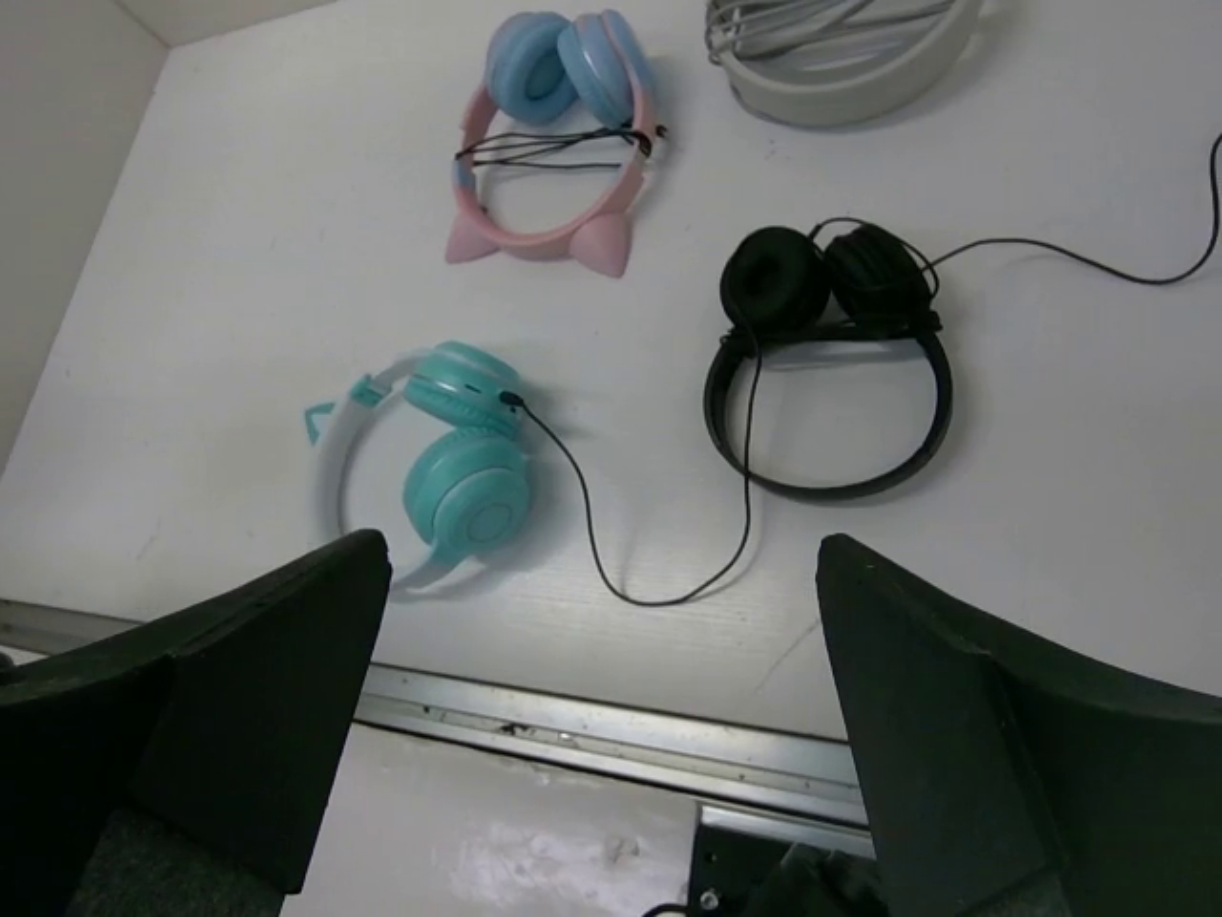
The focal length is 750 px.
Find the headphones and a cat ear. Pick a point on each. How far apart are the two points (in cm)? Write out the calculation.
Headphones: pixel (548, 62), depth ≈ 60.2 cm
Cat ear: pixel (600, 243), depth ≈ 56.6 cm
Gap across the image ≈ 16.4 cm
Depth gap = 60.2 − 56.6 = 3.6 cm
Distance = √(gap across the image² + depth gap²) = √(16.4² + 3.6²) = 16.8 cm
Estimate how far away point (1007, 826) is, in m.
0.07
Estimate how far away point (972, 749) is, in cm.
8.3
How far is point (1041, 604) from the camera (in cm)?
39.9
